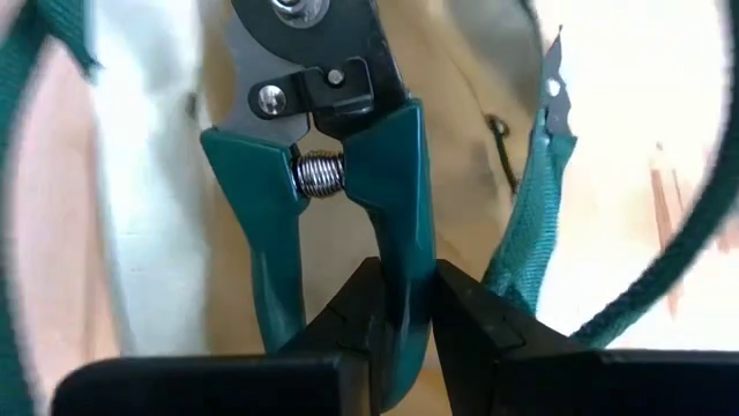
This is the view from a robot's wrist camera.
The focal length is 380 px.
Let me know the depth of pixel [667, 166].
27 cm.

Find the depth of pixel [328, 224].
23 cm.

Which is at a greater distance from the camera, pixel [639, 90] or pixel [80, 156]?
Pixel [639, 90].

